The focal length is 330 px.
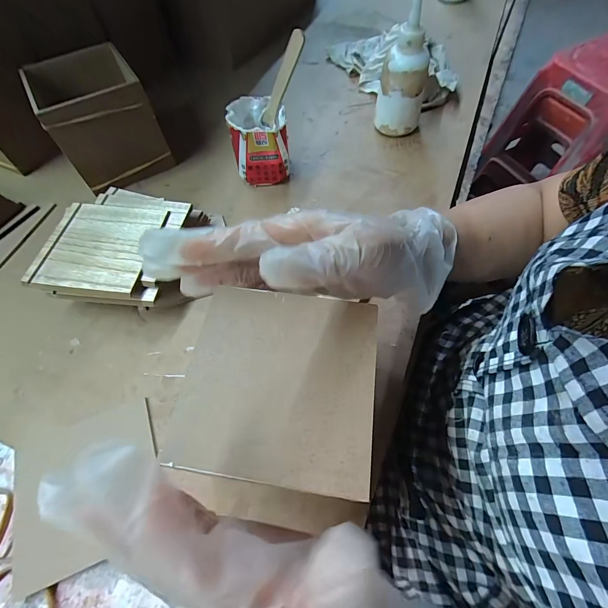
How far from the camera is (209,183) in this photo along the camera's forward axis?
42.5 centimetres

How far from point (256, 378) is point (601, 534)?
0.17 metres

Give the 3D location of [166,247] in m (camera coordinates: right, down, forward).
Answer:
(-0.084, -0.034, 0.198)

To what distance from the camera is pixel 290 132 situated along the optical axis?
0.46 m

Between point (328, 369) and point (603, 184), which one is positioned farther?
point (603, 184)

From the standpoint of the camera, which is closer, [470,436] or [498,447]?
[498,447]

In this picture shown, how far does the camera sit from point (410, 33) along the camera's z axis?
0.38 m

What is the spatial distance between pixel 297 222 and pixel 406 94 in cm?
33.1

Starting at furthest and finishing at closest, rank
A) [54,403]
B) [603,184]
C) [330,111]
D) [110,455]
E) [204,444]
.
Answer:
[330,111] → [54,403] → [603,184] → [204,444] → [110,455]

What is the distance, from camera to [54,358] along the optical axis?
0.32 meters

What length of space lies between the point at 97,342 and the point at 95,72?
0.33 metres

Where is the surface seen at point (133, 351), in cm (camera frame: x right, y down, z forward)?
(-16.7, 4.6, 31.9)

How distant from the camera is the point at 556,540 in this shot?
0.15 meters

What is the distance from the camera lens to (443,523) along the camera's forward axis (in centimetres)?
28.8

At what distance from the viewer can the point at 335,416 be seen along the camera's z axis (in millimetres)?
178

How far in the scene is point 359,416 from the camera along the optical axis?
7.01 inches

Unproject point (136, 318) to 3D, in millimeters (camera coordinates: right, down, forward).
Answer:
(-172, 15, 336)

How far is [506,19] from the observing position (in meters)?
0.65

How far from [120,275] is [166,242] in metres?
0.14

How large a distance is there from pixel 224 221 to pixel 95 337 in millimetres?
187

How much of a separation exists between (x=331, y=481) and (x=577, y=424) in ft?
0.39

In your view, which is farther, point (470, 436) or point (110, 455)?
point (470, 436)

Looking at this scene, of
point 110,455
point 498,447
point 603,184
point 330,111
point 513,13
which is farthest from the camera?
point 513,13
